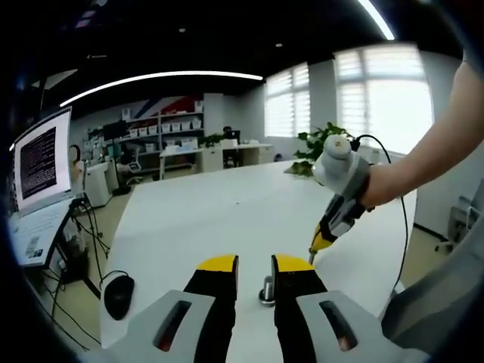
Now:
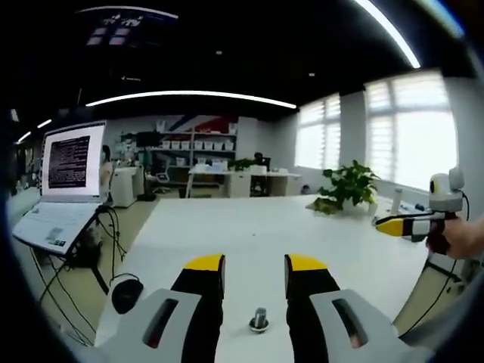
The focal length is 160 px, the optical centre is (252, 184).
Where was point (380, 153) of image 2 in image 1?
[352, 118]
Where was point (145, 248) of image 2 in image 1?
[127, 239]
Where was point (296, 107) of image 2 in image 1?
[263, 78]
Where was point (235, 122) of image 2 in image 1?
[201, 99]
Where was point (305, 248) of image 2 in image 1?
[292, 210]
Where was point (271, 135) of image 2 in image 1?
[238, 109]
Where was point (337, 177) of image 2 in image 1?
[313, 139]
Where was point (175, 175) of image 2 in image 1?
[146, 161]
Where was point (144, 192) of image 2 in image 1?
[119, 186]
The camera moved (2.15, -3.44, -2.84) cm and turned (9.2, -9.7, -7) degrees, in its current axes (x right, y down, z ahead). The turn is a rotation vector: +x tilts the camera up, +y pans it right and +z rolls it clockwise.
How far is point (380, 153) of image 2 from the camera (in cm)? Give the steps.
Match in image 1: (352, 118)
Lens distortion: too large to triangulate
Estimated depth: about 197.1 cm
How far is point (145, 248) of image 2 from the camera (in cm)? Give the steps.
Match in image 1: (127, 239)
Lens distortion: too large to triangulate
Estimated depth: about 43.8 cm
